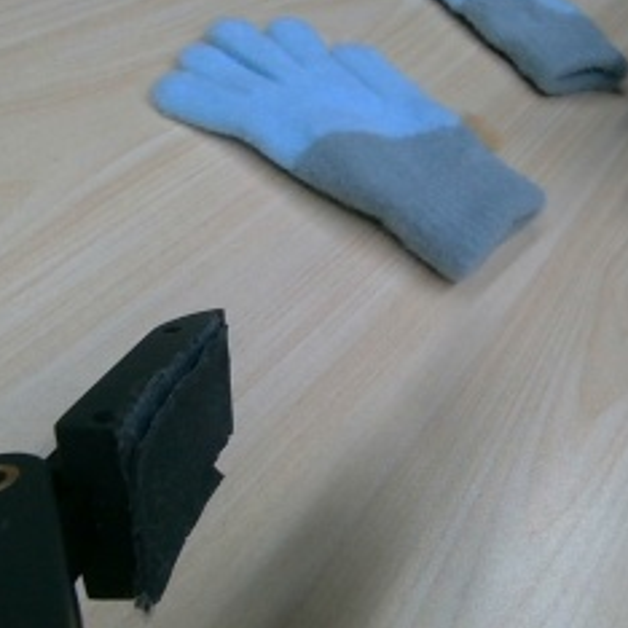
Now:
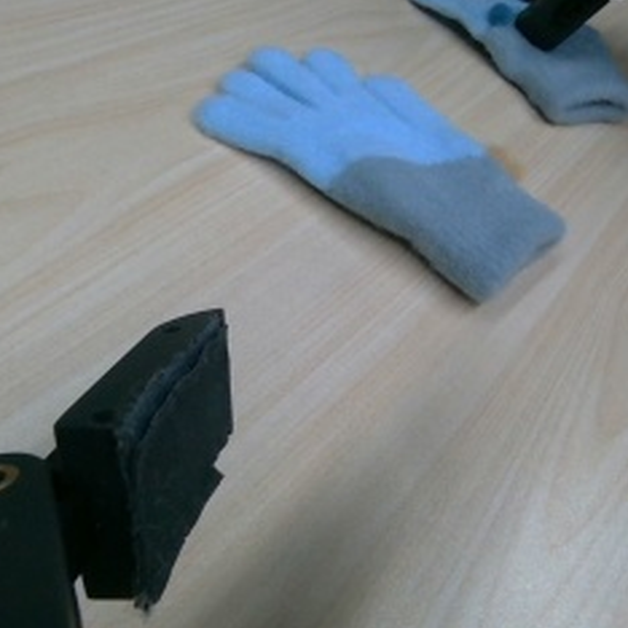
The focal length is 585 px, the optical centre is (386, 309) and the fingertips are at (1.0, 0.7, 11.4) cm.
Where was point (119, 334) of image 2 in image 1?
[73, 331]
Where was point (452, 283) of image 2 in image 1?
[426, 262]
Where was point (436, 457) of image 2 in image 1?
[410, 445]
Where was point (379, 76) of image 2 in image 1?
[349, 44]
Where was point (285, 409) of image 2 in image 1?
[252, 401]
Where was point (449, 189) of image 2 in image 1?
[421, 163]
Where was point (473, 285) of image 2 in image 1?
[447, 264]
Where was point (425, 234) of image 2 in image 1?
[396, 212]
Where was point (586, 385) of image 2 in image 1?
[568, 363]
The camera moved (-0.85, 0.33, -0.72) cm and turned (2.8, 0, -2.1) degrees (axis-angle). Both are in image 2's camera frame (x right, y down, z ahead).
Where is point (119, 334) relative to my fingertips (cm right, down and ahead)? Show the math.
Same point in image 1: (73, 331)
Lens distortion: small
Without the rotation = (73, 331) rotated by (-2.8, 0, 2.1) degrees = (71, 348)
Shift in x = 71 - 119 = -48 px
Pixels from centre = 71 - 386 = -315 px
Depth = (focal length * move right - pixels from centre * move ahead) / shift = (585 * (-0.85) - (-315) * (-0.72)) / (-48) = (-497.25 - 226.8) / (-48) = -724.05 / (-48) = 15.1 cm
Right of the camera = (x - centre x) * depth / focal length = (119 - 386) * 15.1 / 585 = -6.9 cm
Down from the camera = (y - centre y) * depth / focal length = (334 - 309) * 15.1 / 585 = 0.6 cm
Offset = (right, down, depth) - fingertips = (-6.9, 0.6, 15.1) - (1.0, 0.7, 11.4) = (-7.9, -0.1, 3.7) cm
Between the fingers? no
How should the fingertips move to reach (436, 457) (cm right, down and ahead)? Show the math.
Same point in image 1: (410, 445)
Lens distortion: small
Without the rotation = (410, 445) rotated by (-2.8, 0, 2.1) degrees = (405, 476)
Shift in x = 405 - 436 = -31 px
Pixels from centre = 405 - 386 = 19 px
Depth = (focal length * move right - pixels from centre * move ahead) / shift = (585 * (-0.85) - 19 * (-0.72)) / (-31) = (-497.25 - (-13.68)) / (-31) = -483.57 / (-31) = 15.6 cm
Right of the camera = (x - centre x) * depth / focal length = (436 - 386) * 15.6 / 585 = 1.3 cm
Down from the camera = (y - centre y) * depth / focal length = (457 - 309) * 15.6 / 585 = 3.9 cm
Offset = (right, down, depth) - fingertips = (1.3, 3.9, 15.6) - (1.0, 0.7, 11.4) = (0.3, 3.2, 4.2) cm
Between the fingers? no
